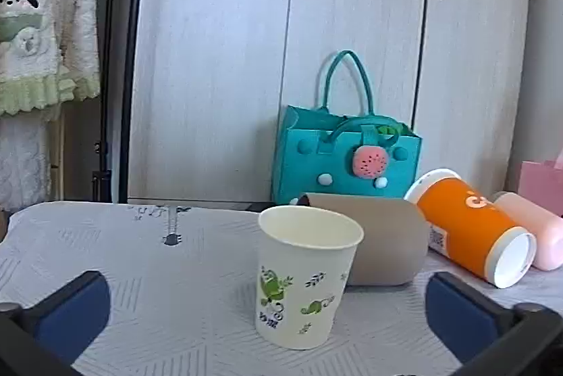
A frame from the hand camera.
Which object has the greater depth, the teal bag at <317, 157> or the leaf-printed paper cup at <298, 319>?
Ranking the teal bag at <317, 157> and the leaf-printed paper cup at <298, 319> by depth, the farther comes out as the teal bag.

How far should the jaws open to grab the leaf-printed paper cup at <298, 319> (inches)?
The physical width of the leaf-printed paper cup at <298, 319> comes out to 2.2 in.

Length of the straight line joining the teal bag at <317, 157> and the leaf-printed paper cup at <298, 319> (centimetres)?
The teal bag at <317, 157> and the leaf-printed paper cup at <298, 319> are 69.7 cm apart.

